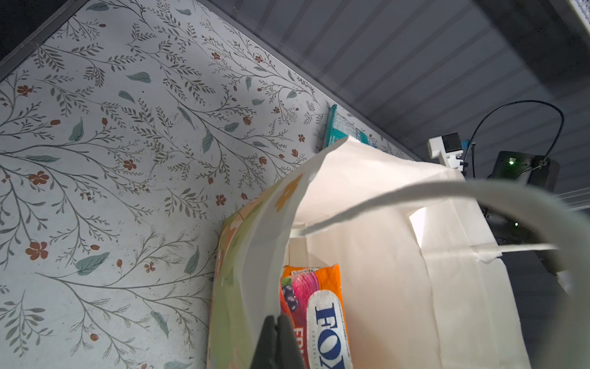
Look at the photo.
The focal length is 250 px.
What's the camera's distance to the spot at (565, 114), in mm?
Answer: Estimated at 579 millimetres.
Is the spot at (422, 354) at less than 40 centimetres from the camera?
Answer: Yes.
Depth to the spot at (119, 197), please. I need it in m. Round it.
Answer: It's about 0.30 metres away.
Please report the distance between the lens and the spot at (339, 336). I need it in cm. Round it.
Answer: Somewhere near 22 centimetres.
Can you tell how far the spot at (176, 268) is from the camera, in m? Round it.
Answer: 0.31 metres, roughly.
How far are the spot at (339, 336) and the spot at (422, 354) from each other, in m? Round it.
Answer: 0.09 metres or so.
